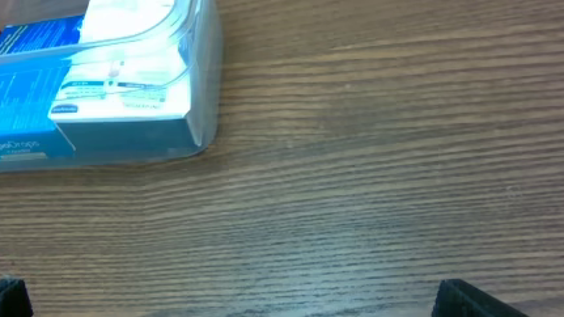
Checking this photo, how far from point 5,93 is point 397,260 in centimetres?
24.2

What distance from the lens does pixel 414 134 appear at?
9.64 inches

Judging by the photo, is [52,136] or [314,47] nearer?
[52,136]

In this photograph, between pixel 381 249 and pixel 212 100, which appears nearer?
pixel 381 249

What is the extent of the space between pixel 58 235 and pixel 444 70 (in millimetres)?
248

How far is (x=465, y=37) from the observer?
0.28m

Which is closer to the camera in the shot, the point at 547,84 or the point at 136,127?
the point at 136,127

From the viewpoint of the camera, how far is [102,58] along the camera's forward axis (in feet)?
0.71

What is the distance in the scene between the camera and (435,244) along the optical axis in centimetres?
21.1

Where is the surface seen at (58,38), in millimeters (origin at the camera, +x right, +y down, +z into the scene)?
(-152, -82, 269)

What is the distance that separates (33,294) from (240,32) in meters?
0.22

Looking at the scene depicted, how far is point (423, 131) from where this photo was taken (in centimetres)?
24.5

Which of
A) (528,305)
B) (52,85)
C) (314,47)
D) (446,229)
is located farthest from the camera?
(314,47)

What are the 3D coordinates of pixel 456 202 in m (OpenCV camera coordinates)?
(0.084, 0.021, 0.221)

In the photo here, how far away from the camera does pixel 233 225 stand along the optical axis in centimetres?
22.4

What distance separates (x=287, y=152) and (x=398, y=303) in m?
0.10

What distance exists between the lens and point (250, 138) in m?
0.25

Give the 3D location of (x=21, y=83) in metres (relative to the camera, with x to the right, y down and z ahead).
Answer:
(-0.162, -0.047, 0.243)

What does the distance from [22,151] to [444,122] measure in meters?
0.24

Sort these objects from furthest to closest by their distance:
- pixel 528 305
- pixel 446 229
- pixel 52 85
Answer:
pixel 52 85, pixel 446 229, pixel 528 305

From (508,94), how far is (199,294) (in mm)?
200

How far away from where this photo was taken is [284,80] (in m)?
0.28

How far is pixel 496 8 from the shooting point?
29.1cm
